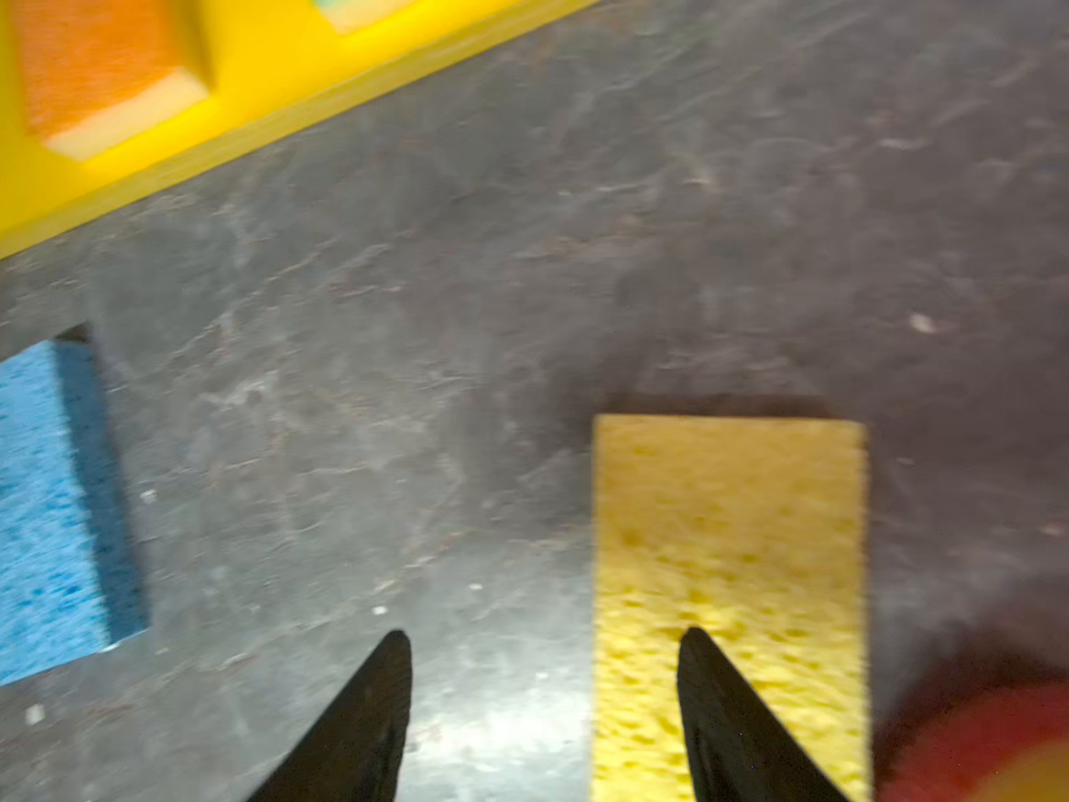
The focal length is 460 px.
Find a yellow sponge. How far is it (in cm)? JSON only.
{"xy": [730, 502], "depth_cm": 13.4}
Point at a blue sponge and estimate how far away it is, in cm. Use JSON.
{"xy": [37, 565], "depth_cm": 18.6}
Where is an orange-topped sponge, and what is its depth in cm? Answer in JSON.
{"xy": [109, 77], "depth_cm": 17.2}
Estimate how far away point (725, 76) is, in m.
0.16
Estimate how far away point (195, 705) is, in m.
0.18
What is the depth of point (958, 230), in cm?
14.2
